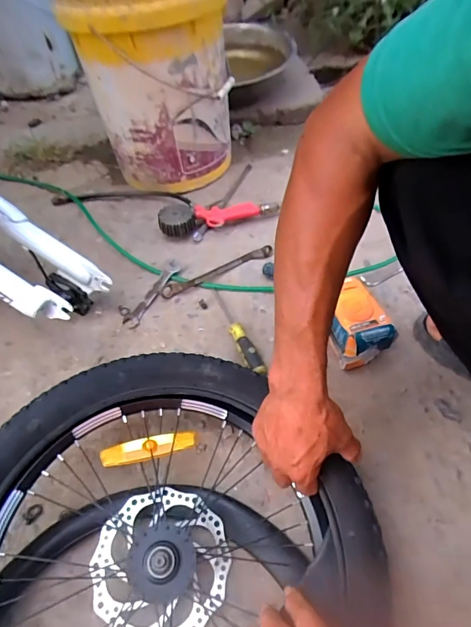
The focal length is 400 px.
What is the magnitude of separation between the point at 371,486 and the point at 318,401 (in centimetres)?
21.2

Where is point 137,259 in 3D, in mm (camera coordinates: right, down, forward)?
(-191, -105, 776)

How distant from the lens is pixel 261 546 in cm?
44.9

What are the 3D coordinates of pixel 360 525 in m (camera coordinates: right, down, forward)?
(0.129, 0.219, 0.410)

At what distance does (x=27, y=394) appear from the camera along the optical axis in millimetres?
609

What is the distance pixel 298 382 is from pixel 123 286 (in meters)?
0.477

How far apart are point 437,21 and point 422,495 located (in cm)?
49.5

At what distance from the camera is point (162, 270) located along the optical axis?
0.764 m

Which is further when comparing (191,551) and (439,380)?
(439,380)

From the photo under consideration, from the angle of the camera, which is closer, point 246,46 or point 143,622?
point 143,622

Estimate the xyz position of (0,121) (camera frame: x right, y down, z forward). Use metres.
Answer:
(-0.724, -0.593, 1.229)

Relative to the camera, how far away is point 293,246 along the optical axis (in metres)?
0.349

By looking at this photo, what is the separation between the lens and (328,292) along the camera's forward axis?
1.168 feet

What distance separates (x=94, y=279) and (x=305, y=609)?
53.0 centimetres

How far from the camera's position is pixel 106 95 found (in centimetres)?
78.3

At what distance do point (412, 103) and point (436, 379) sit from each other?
45.4 centimetres

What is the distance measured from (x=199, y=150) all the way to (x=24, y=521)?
2.432 ft

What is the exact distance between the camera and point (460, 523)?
0.478 meters

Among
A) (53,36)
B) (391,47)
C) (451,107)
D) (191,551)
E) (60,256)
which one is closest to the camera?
(451,107)

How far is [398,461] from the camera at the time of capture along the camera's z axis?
52.6cm

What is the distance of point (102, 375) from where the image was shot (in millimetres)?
477

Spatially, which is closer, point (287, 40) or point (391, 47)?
point (391, 47)

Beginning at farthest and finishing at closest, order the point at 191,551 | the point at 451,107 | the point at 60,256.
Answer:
the point at 60,256 > the point at 191,551 > the point at 451,107
